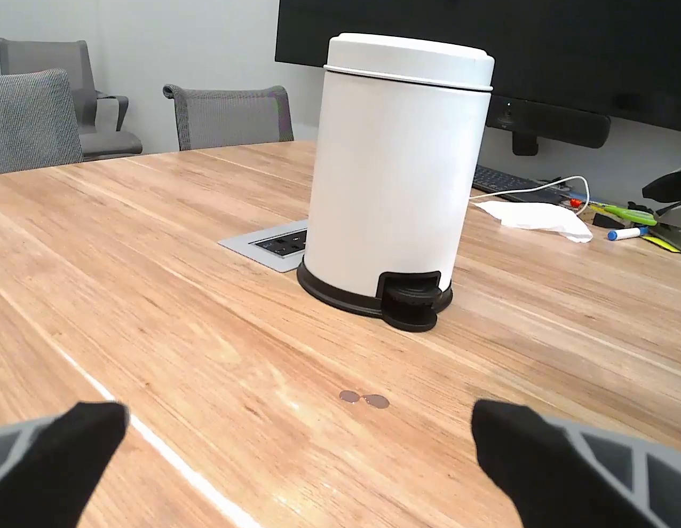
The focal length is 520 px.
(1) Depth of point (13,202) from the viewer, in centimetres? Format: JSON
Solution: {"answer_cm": 71.4}
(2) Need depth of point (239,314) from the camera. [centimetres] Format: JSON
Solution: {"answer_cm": 50.3}
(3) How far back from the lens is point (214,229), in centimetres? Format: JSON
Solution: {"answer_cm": 72.0}
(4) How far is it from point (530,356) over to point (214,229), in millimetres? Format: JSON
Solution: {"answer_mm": 442}
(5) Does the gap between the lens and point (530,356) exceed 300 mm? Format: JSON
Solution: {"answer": true}
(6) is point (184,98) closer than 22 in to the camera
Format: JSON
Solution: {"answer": false}
